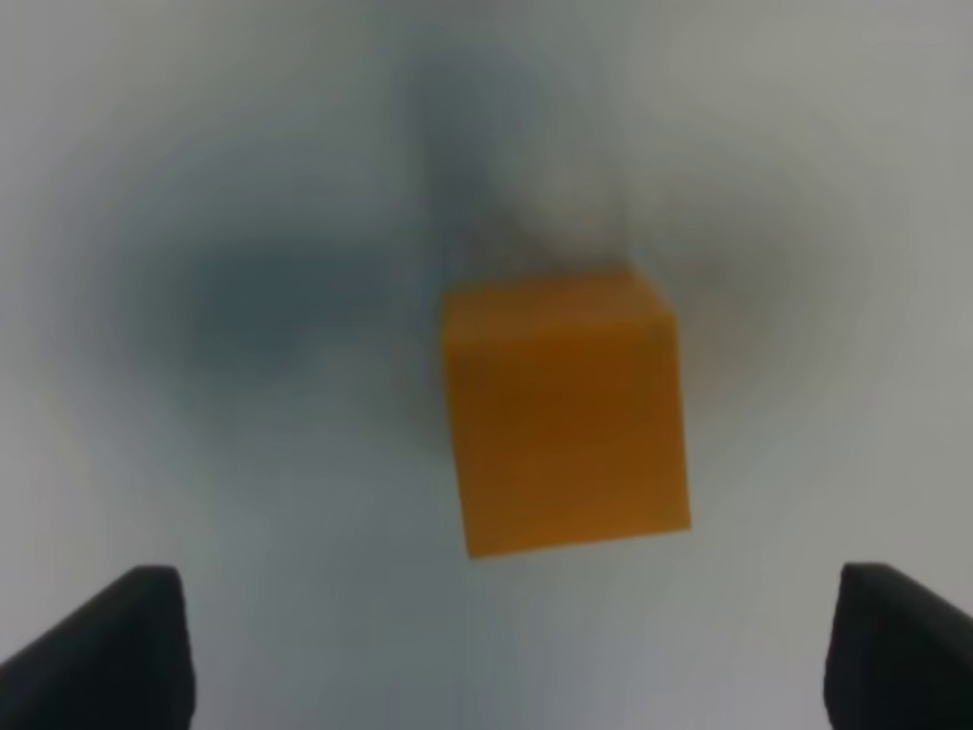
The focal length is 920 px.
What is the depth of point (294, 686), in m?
0.226
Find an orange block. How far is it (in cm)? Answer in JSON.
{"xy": [566, 399], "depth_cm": 15.6}
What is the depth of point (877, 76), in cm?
18.8
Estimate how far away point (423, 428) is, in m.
0.206
